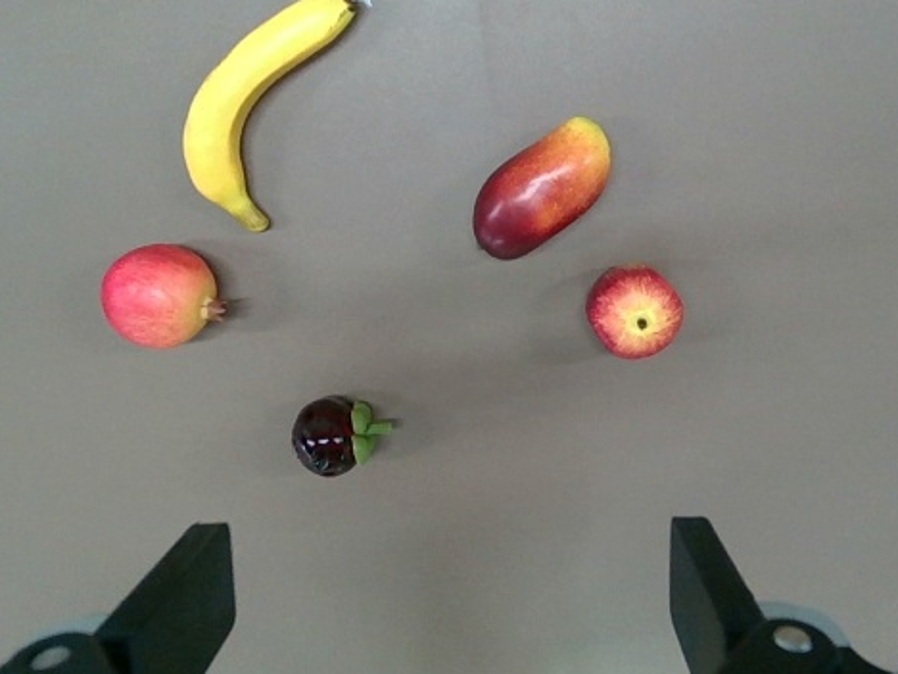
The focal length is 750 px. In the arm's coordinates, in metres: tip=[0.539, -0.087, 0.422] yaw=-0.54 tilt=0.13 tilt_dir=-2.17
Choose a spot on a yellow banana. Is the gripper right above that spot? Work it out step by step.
Yellow banana: pixel (250, 104)
Going straight down, the gripper lands at: (492, 229)
Offset right in the image ≈ -0.175 m
Offset up in the image ≈ 0.092 m
Image right, in the arm's axes = (cos(yaw), sin(yaw)) = (cos(-0.54), sin(-0.54)) = (0.858, -0.514)
Image up, in the arm's axes = (-sin(yaw), cos(yaw)) = (0.514, 0.858)
Move = offset right * image right + offset up * image up = -0.175 * (0.858, -0.514) + 0.092 * (0.514, 0.858) = (-0.103, 0.169) m
Goal = tip + move = (0.539, -0.087) + (-0.103, 0.169) = (0.436, 0.082) m
Distance to move = sqrt((-0.103)^2 + 0.169^2) = 0.198 m
Lined up (within 0.02 m)? 0.198 >= 0.02, so no
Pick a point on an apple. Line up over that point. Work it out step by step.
Apple: pixel (632, 312)
Going straight down, the gripper lands at: (492, 229)
Offset right in the image ≈ 0.099 m
Offset up in the image ≈ -0.061 m
Image right, in the arm's axes = (cos(yaw), sin(yaw)) = (cos(-0.54), sin(-0.54)) = (0.858, -0.514)
Image up, in the arm's axes = (-sin(yaw), cos(yaw)) = (0.514, 0.858)
Move = offset right * image right + offset up * image up = 0.099 * (0.858, -0.514) + (-0.061) * (0.514, 0.858) = (0.054, -0.103) m
Goal = tip + move = (0.539, -0.087) + (0.054, -0.103) = (0.593, -0.190) m
Distance to move = sqrt(0.054^2 + (-0.103)^2) = 0.116 m
Lined up to begin with (within 0.02 m)? 0.116 >= 0.02, so no
